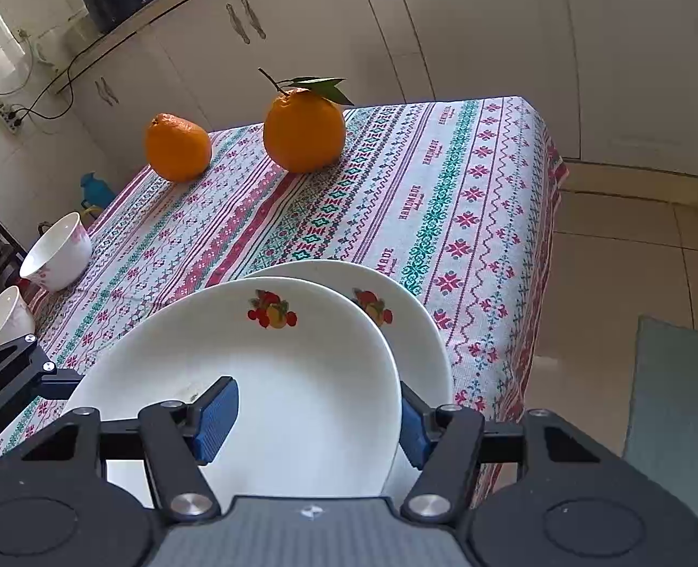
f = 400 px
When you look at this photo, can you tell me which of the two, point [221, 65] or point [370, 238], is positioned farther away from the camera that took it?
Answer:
Between point [221, 65] and point [370, 238], the one lying at greater depth is point [221, 65].
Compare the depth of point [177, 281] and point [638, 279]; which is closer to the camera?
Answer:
In the comparison between point [177, 281] and point [638, 279], the closer to the camera is point [177, 281].
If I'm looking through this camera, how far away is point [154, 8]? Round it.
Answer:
The depth of point [154, 8] is 0.94 m.
